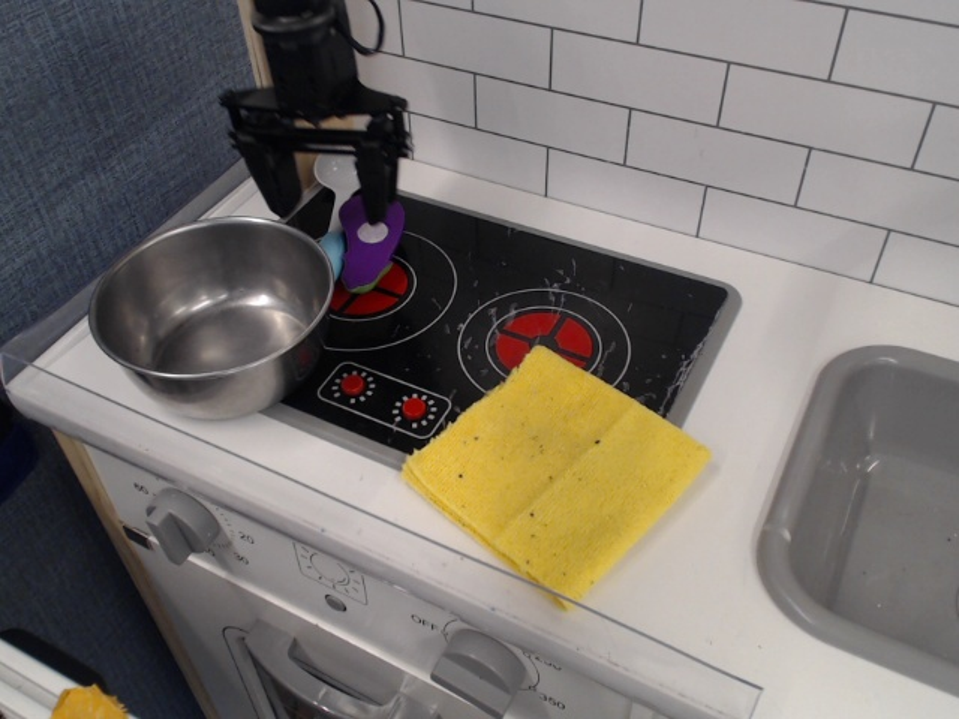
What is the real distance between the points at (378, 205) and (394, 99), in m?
0.057
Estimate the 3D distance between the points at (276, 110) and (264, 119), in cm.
2.2
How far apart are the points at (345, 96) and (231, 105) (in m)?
0.061
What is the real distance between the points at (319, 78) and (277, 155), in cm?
6.3
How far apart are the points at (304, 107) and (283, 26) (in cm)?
4.3
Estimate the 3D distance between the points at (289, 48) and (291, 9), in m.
0.019
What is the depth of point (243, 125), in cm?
49.1
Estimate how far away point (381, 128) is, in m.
0.465
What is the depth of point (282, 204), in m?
0.508
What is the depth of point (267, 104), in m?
0.472
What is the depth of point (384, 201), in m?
0.487
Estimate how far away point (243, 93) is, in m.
0.484
